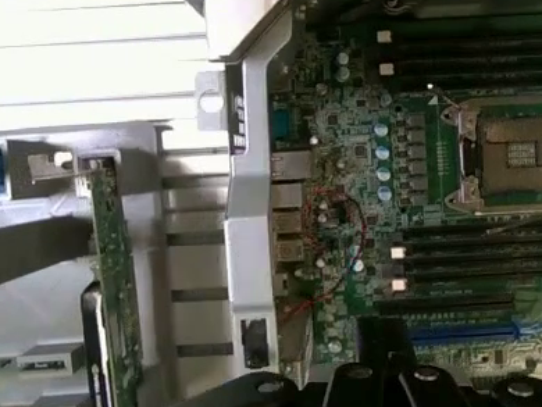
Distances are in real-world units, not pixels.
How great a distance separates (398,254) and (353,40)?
142 millimetres

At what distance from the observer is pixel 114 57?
394 mm

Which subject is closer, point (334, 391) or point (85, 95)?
point (334, 391)

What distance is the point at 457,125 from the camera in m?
0.344

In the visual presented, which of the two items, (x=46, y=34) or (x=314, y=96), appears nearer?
(x=314, y=96)

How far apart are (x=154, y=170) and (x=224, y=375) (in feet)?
0.502

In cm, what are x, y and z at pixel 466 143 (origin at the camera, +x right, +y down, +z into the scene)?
(12.7, -3.9, 34.3)

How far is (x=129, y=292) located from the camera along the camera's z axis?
363 millimetres

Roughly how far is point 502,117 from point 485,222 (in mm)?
70

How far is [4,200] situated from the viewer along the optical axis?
0.397 metres

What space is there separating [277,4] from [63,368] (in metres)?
0.286

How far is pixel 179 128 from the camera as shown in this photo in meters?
0.391

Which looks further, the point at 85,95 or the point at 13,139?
the point at 85,95

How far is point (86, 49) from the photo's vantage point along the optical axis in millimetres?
396

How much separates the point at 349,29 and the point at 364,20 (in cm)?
1.8

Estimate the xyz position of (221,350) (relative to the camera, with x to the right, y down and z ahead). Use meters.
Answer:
(-0.034, 0.104, 0.397)

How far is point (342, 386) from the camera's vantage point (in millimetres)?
105

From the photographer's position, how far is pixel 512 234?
0.344 metres

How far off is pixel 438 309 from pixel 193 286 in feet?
0.558

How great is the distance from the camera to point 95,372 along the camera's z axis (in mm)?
321

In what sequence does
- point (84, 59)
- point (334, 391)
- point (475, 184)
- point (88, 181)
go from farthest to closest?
point (84, 59), point (475, 184), point (88, 181), point (334, 391)

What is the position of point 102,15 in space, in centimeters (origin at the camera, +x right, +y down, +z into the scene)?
(-11.7, -13.2, 39.3)

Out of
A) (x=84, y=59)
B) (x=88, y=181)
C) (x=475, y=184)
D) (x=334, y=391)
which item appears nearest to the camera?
(x=334, y=391)
